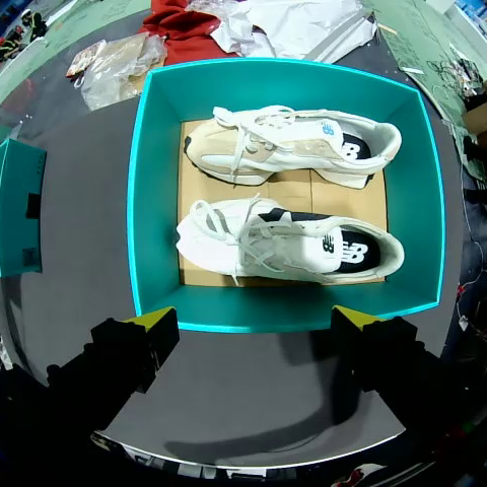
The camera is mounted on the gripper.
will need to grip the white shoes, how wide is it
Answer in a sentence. Measured across, the white shoes comes to 82 mm.
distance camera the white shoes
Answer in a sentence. In camera coordinates, the white shoes has a depth of 231 mm.
